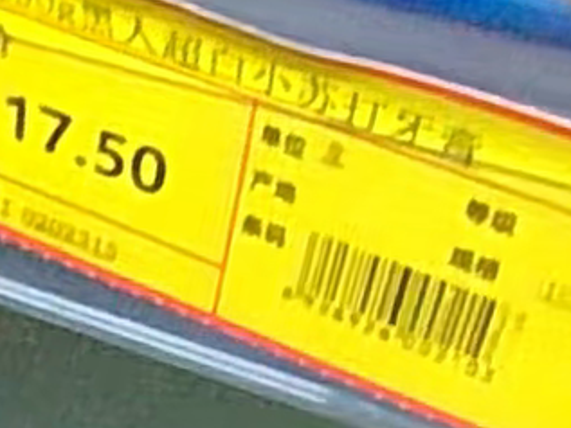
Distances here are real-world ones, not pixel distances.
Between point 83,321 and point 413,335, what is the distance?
41 millimetres

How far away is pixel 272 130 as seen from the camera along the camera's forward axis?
13.1 cm

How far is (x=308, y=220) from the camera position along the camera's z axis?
0.135 metres

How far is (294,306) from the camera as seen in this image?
14.1cm

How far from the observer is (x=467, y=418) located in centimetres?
13.9

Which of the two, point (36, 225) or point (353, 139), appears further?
point (36, 225)

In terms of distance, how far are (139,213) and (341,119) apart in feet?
0.096

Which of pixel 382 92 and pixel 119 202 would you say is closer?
pixel 382 92

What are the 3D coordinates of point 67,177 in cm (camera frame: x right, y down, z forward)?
(-2.5, -0.4, 14.5)

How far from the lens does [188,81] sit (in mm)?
132

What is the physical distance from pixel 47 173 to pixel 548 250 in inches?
2.25

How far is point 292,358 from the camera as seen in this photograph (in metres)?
0.144

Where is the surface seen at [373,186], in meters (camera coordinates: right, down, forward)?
(0.009, -0.003, 0.130)

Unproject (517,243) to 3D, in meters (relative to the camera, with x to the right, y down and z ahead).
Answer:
(0.023, 0.003, 0.127)

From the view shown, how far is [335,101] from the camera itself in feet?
0.412

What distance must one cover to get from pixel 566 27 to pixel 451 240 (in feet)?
0.085

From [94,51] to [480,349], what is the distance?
0.168 ft

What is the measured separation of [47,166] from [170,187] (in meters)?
0.016

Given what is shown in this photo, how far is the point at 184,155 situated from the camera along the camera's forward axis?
137 millimetres

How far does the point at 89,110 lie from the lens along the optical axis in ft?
0.457
